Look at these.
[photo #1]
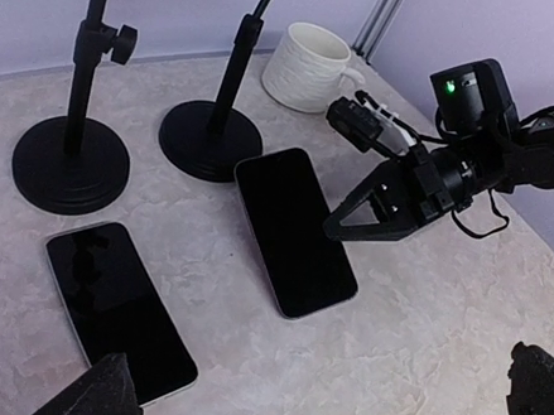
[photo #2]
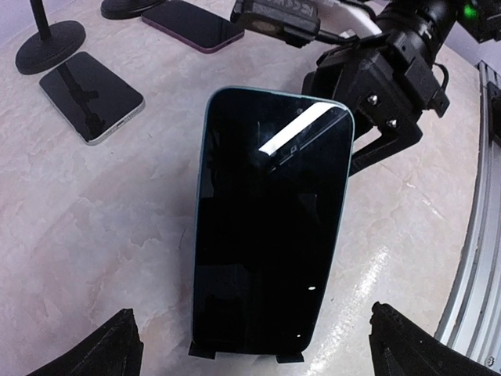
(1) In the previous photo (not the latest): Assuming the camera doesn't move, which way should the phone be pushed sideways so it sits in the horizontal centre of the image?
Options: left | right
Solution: right
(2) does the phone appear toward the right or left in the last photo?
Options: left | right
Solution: left
